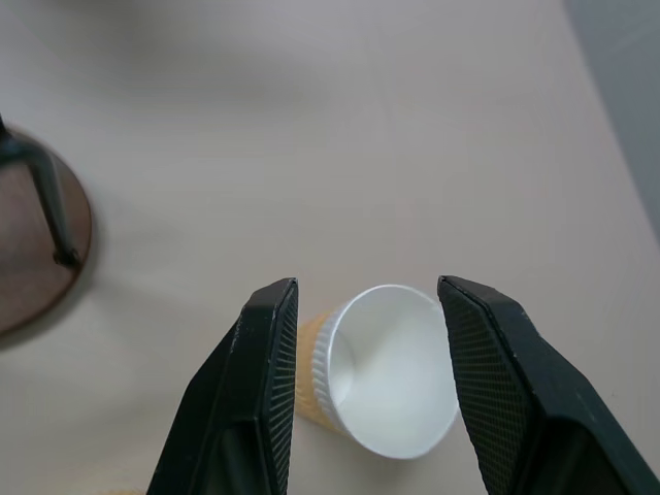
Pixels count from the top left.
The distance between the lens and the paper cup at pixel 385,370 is 23.5 cm.
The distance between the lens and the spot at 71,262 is 20.0 cm.
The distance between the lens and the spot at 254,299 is 8.4 cm.
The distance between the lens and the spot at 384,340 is 23.4 cm.
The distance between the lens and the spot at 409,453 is 18.4 cm.
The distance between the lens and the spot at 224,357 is 6.9 cm.
